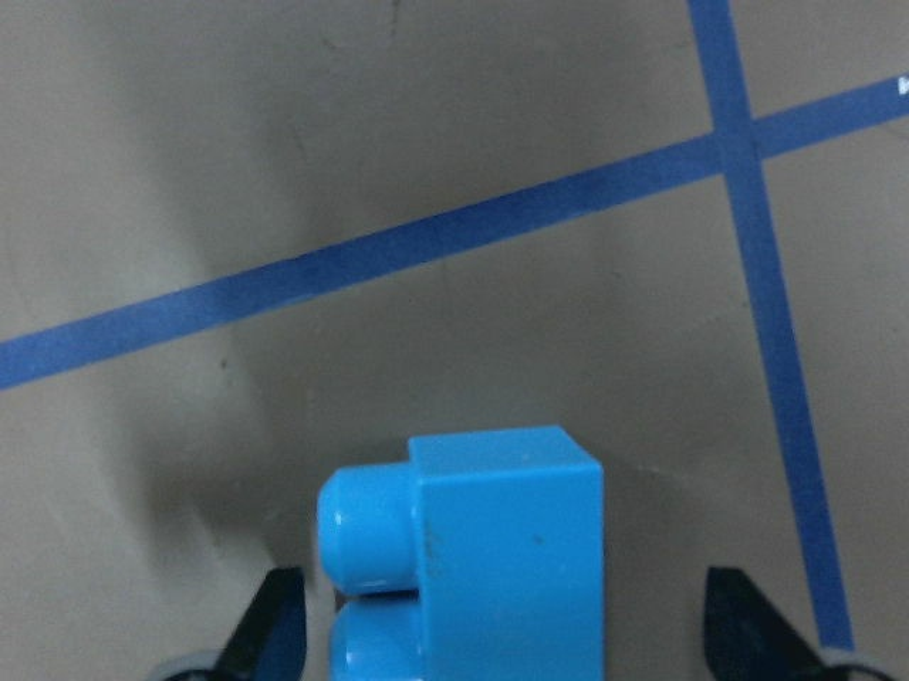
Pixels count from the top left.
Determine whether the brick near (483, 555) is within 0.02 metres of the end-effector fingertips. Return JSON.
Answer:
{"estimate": false}
